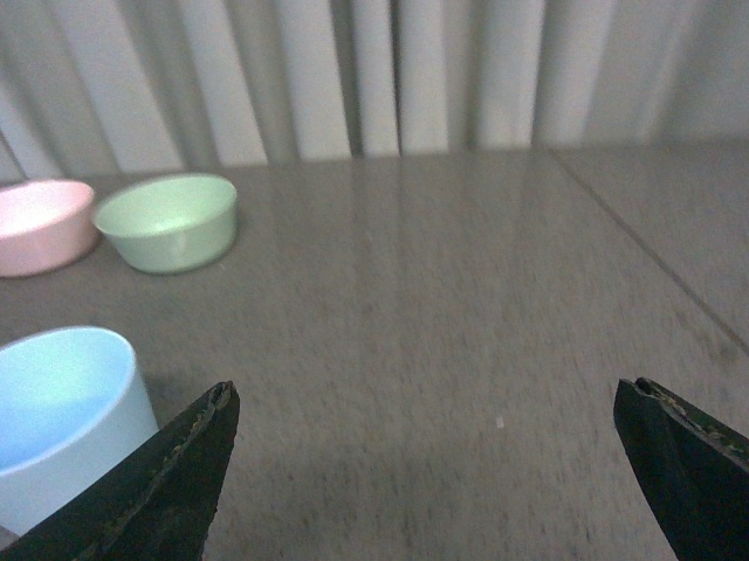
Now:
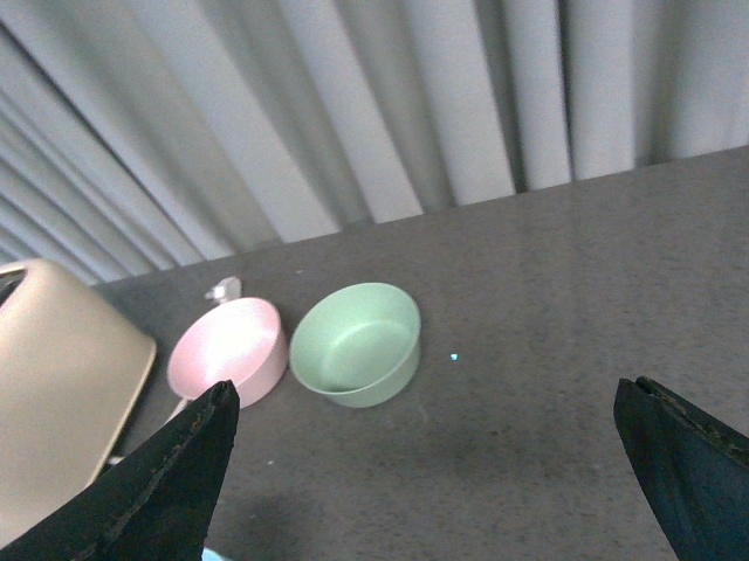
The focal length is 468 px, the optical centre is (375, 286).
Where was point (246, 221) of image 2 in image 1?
[84, 145]
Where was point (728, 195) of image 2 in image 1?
[509, 167]
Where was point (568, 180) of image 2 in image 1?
[396, 153]
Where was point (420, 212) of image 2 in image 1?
[265, 160]
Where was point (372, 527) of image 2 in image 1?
[145, 357]
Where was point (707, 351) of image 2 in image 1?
[475, 245]
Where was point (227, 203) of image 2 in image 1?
[66, 120]
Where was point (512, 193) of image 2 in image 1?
[348, 156]
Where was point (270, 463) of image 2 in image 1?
[45, 316]
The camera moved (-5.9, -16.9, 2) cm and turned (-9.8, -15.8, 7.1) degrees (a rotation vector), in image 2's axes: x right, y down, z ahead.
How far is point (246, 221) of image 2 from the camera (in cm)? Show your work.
Same point in image 1: (84, 145)
Lens distortion: small
Corrected for the turn = (84, 145) rotated by (9.8, 15.8, -7.1) degrees = (211, 104)
Disparity in y = 104 − 221 = -117 px
Pixels from centre = 104 − 286 = -182 px
Depth = (focal length × move down − pixels from centre × move ahead) / disparity = (468 × (-16.9) − (-182) × 2) / (-117) = (-7909.2 − (-364)) / (-117) = -7545.2 / (-117) = 64.5 cm
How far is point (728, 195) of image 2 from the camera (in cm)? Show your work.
Same point in image 1: (509, 167)
Lens distortion: small
Corrected for the turn = (509, 167) rotated by (9.8, 15.8, -7.1) degrees = (655, 26)
Disparity in y = 26 − 195 = -169 px
Pixels from centre = 26 − 286 = -260 px
Depth = (focal length × move down − pixels from centre × move ahead) / disparity = (468 × (-16.9) − (-260) × 2) / (-169) = (-7909.2 − (-520)) / (-169) = -7389.2 / (-169) = 43.7 cm
